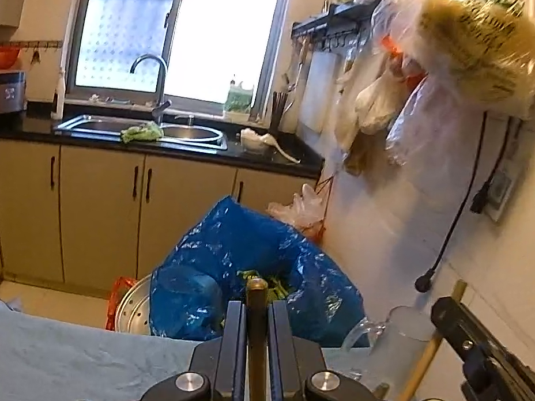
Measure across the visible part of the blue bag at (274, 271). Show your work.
Physical size ≈ 41.3 cm
Edge pixels: (160, 266), (345, 275)
Size in pixels = sqrt((345 - 160)^2 + (275 - 266)^2) = 185 px
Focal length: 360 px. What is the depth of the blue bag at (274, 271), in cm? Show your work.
Depth = focal length * physical size / size in pixels = 360 * 41.3 / 185 = 80.4 cm
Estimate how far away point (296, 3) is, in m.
1.649
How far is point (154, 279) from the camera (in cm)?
68.8
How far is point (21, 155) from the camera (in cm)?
123.0
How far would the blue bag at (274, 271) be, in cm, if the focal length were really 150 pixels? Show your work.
Depth = focal length * physical size / size in pixels = 150 * 41.3 / 185 = 33.5 cm
